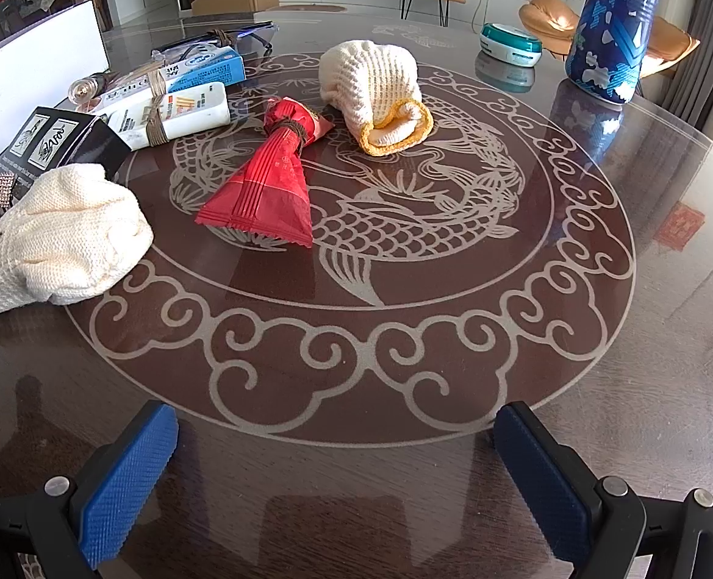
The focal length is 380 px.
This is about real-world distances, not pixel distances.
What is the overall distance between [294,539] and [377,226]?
12.8cm

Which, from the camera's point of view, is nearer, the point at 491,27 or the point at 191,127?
the point at 191,127

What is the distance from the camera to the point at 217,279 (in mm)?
145

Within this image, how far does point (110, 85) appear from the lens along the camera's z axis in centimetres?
25.0

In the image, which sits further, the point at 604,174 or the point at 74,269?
the point at 604,174

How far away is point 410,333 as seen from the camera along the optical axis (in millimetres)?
134

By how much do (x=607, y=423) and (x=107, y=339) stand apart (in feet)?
0.65

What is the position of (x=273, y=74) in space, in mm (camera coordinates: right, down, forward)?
(-67, -181, 273)

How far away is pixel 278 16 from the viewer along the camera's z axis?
42.7 centimetres

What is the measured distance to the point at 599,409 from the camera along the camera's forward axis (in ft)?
0.38

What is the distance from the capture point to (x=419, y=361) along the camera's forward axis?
12.8cm

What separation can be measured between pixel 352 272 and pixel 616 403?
122mm

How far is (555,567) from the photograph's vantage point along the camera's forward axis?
0.275 ft

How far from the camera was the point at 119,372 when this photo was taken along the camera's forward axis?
117 millimetres

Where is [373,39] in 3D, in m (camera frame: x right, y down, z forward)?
(0.023, -0.273, 0.345)

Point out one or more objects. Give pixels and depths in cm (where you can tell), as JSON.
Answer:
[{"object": "red wrapped packet", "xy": [272, 183]}, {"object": "teal round tin", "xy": [510, 41], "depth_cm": 31.5}]

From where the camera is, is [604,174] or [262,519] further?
[604,174]

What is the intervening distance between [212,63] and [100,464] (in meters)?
0.27
